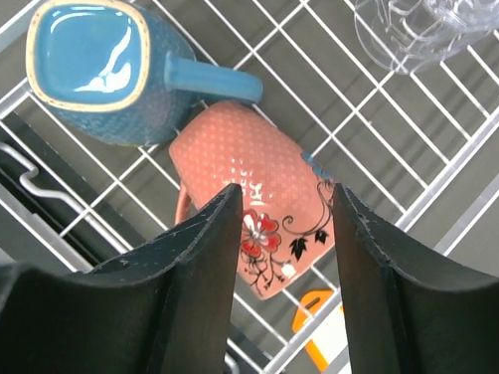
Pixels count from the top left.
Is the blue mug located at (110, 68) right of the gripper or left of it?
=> left
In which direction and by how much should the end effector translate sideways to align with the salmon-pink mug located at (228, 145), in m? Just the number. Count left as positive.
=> 0.03
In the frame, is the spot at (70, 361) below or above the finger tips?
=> below
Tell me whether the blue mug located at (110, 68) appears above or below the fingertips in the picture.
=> above
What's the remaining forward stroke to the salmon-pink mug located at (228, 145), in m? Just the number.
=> 0.05
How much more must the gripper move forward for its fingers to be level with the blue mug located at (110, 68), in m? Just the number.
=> 0.05
